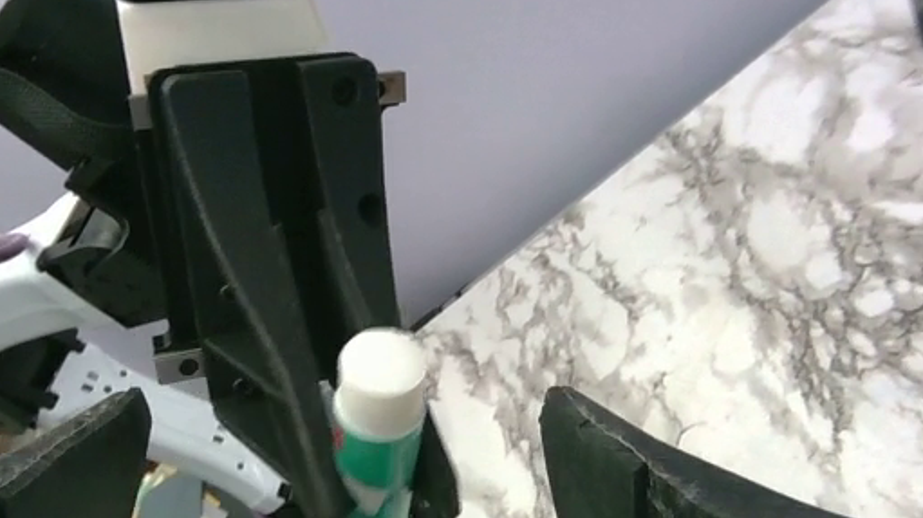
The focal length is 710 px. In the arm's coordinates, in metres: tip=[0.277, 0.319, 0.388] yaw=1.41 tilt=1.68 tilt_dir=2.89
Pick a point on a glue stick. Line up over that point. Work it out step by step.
Glue stick: at (378, 399)
Spot straight below the gripper: (356, 412)
Gap right in the picture ≈ 0.011 m
Gap up in the picture ≈ -0.006 m
Picture right, in the arm's axes = (cos(yaw), sin(yaw)) = (cos(1.41), sin(1.41)) = (0.160, 0.987)
Picture up, in the arm's axes = (-sin(yaw), cos(yaw)) = (-0.987, 0.160)
Move = gap right × picture right + gap up × picture up = 0.011 × (0.160, 0.987) + (-0.006) × (-0.987, 0.160) = (0.008, 0.010) m
New position = tip + move = (0.277, 0.319) + (0.008, 0.010) = (0.285, 0.329) m
Length of the move = √(0.008² + 0.010²) = 0.013 m
Lined up to begin with (within 0.02 m)? 0.013 < 0.02, so yes
